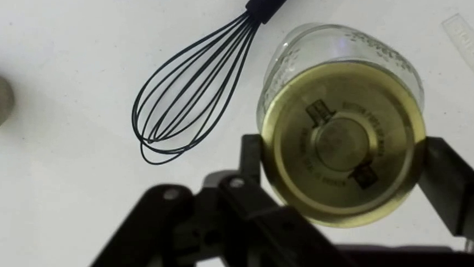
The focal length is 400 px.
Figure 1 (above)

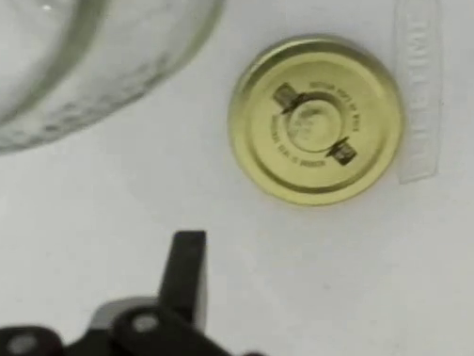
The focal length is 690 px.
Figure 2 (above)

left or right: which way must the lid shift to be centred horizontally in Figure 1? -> Left.
